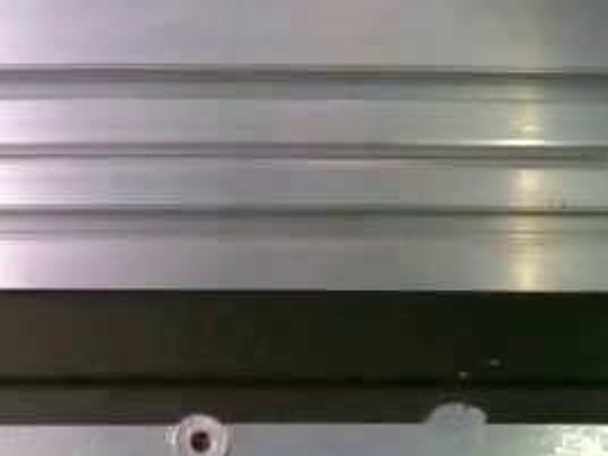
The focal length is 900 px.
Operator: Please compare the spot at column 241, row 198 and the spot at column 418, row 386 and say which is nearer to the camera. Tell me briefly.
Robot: I'd say the spot at column 418, row 386.
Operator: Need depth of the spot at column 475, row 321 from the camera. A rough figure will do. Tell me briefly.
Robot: Somewhere near 8 cm.
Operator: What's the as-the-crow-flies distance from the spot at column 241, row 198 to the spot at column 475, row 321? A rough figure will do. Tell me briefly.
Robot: It's about 18 cm.
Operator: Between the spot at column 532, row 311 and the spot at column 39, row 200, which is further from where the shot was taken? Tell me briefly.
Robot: The spot at column 39, row 200 is the farther one.
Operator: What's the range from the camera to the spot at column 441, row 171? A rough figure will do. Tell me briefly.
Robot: Its depth is about 27 cm.
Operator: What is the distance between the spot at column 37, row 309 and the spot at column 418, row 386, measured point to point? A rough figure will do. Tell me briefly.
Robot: Roughly 3 cm.
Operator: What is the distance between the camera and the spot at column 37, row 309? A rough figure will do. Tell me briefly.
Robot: 8 cm, roughly.
